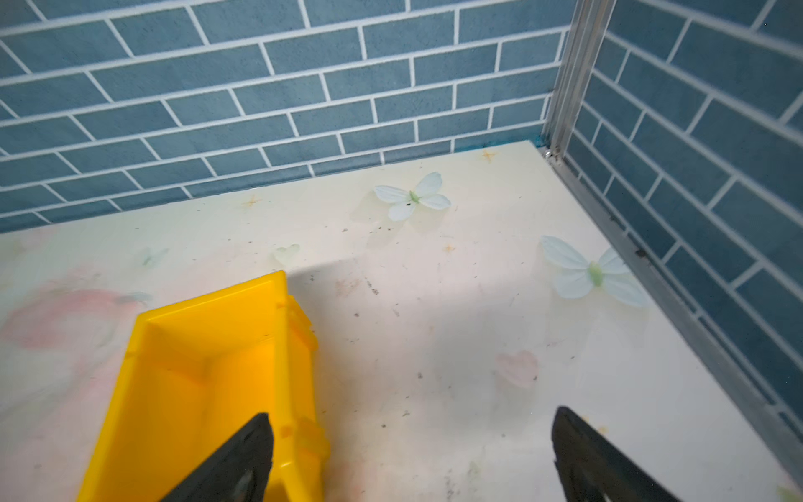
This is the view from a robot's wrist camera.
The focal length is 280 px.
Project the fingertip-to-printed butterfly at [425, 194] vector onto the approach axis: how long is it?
13.5 inches more.
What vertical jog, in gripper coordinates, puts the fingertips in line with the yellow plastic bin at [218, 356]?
It's 4.7 inches down in the gripper's frame.
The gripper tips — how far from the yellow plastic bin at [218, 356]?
That's about 10.3 inches.
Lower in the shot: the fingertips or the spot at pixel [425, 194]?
The fingertips are lower in the shot.
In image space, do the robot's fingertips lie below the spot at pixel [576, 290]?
Yes.
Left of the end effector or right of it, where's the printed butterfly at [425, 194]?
It's right for the printed butterfly at [425, 194].
